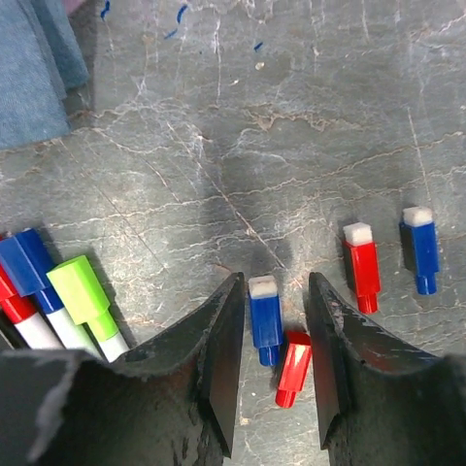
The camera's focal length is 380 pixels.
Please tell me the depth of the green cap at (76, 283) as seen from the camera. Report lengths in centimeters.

Around 14.5 cm.

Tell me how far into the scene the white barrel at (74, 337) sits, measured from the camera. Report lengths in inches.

Approximately 6.0 in.

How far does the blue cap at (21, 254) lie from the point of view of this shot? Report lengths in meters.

The camera is 0.140 m from the blue cap at (21, 254).

